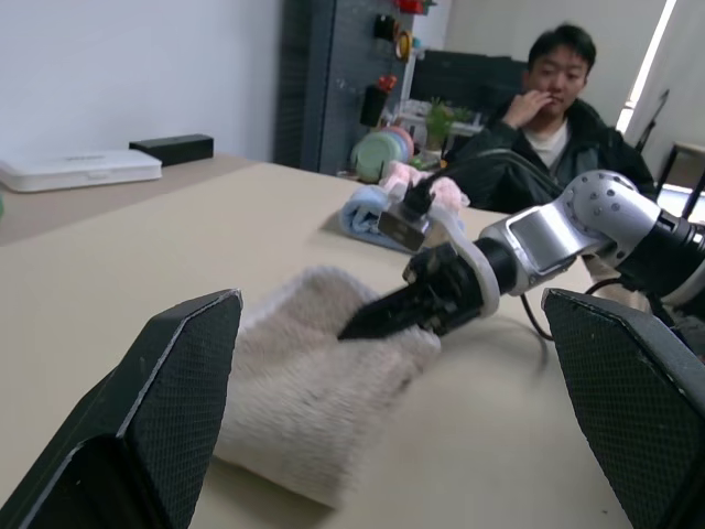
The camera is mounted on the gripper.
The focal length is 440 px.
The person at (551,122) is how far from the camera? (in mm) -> Roughly 1233 mm.
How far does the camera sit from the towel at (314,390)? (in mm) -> Roughly 238 mm.
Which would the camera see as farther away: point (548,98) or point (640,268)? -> Point (548,98).
